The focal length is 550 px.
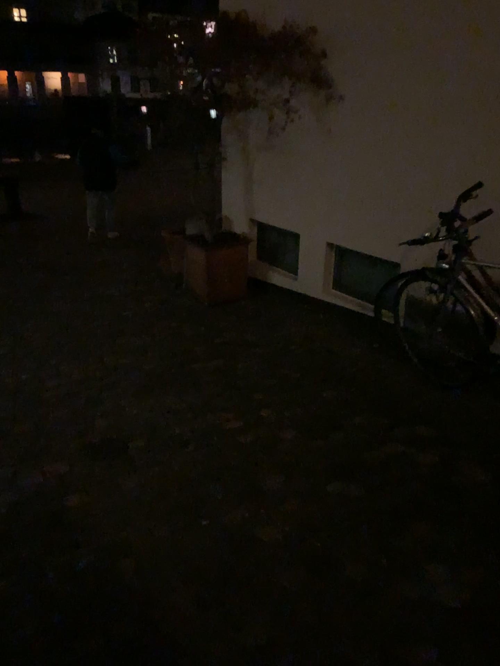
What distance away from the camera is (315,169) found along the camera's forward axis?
435 cm

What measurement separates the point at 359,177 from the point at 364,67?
714mm

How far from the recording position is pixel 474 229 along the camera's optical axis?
2996 millimetres

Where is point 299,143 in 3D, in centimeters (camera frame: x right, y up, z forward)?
(41, 147, 445)

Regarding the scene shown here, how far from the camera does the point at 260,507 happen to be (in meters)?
2.16

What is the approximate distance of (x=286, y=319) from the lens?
176 inches

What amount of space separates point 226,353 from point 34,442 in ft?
4.83

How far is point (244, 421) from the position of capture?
9.38 feet

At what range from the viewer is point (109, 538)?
199 centimetres

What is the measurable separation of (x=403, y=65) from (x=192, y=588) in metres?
3.20

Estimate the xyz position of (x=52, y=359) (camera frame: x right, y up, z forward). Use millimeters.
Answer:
(-1323, -224, 3709)

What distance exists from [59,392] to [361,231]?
2.39 metres

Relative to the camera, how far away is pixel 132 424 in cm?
282

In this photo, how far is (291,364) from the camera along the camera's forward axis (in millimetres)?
3596

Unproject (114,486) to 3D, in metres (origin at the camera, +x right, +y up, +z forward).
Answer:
(-0.56, -0.67, 2.30)

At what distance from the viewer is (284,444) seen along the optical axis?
8.63 feet

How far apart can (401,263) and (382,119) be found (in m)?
0.96

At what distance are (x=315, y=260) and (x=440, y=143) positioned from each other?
1.54 meters
